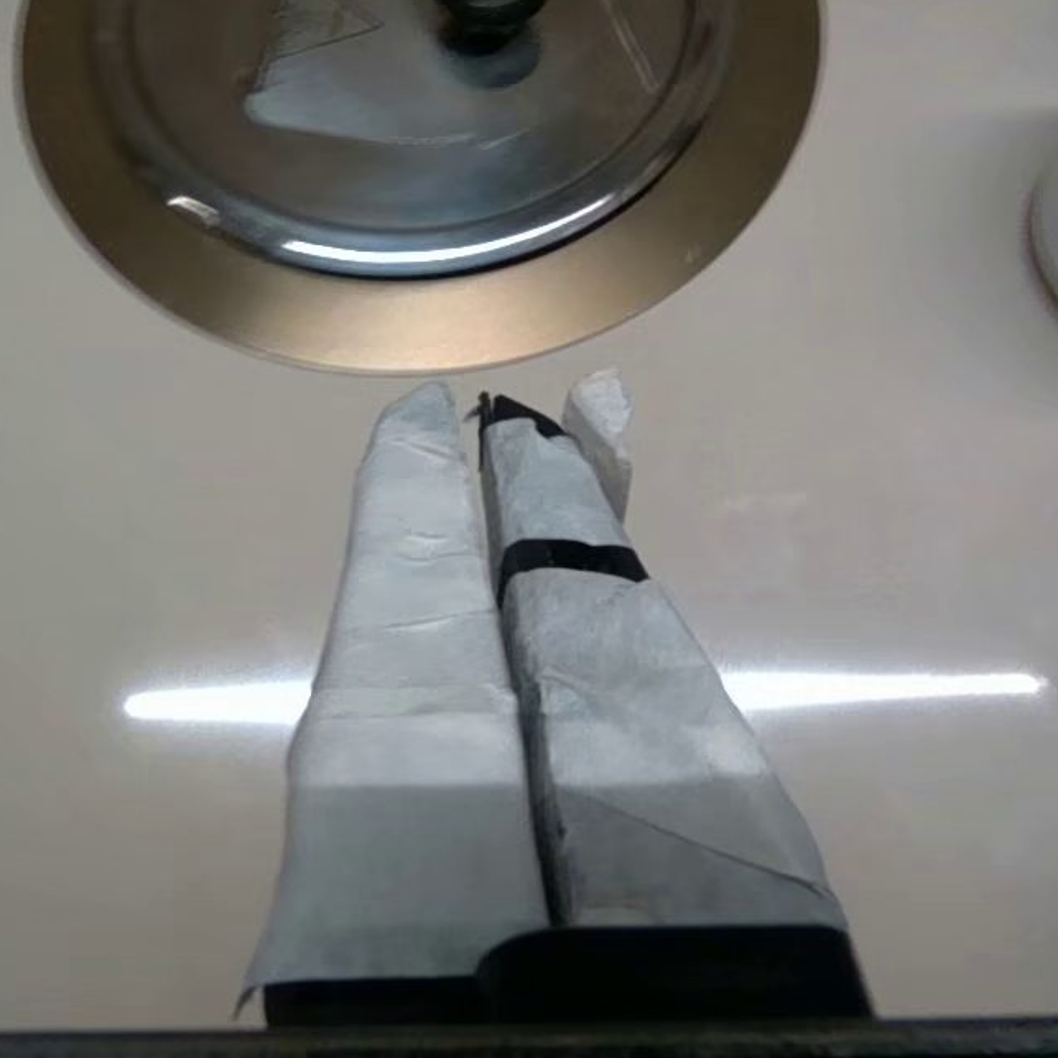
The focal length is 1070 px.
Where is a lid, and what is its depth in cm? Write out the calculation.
Pixel: (410, 48)
Endpoints: (101, 74), (723, 74)
Size in the image = 723 - 101 = 622 px
Real size ≈ 23.1 cm
Distance = focal length · real size / size in the image = 1070 · 23.1 / 622 = 39.7 cm
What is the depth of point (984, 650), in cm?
31.9
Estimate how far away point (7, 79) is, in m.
0.41
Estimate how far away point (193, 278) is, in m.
0.38
